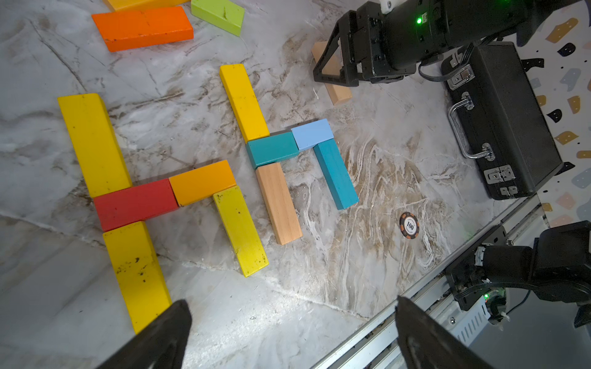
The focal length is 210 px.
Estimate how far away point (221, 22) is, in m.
0.264
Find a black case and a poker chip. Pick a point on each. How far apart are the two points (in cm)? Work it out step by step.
Black case: at (499, 117), depth ≈ 38.9 cm
Poker chip: at (409, 225), depth ≈ 33.3 cm
Difference in the image plane ≈ 27.0 cm
Depth difference = 38.9 - 33.3 = 5.6 cm
Total distance = sqrt(difference in the image plane^2 + depth difference^2) = sqrt(27.0^2 + 5.6^2) = 27.6 cm
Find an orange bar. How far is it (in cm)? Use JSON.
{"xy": [144, 27], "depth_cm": 22.3}
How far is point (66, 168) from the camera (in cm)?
18.8
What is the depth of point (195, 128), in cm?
23.7
